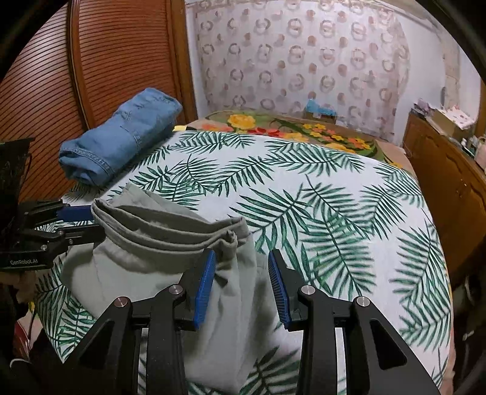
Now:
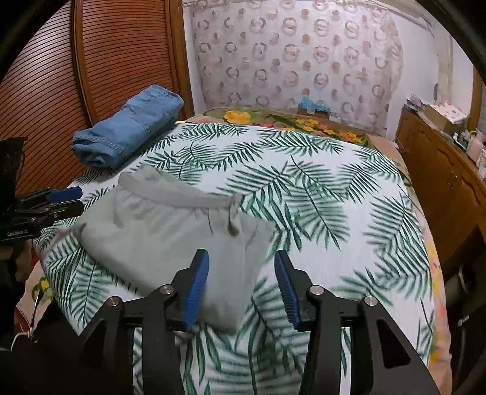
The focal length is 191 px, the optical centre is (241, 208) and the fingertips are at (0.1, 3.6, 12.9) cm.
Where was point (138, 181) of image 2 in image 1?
[123, 205]
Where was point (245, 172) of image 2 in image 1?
[252, 198]
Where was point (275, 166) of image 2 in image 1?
[288, 190]
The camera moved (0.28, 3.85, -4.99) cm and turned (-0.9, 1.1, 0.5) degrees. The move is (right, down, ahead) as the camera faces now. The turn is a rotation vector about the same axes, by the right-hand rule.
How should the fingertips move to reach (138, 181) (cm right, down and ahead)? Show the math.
Same point in image 1: (123, 205)
Lens distortion: too large to triangulate
Estimated depth ≈ 23.5 cm
Right of the camera ≈ -14.2 cm
Down from the camera ≈ -3.7 cm
Offset = (right, down, depth) - fingertips = (-14.2, -3.7, 23.5) - (0.1, 3.6, 12.9) = (-14.3, -7.3, 10.6) cm
Between the fingers? no
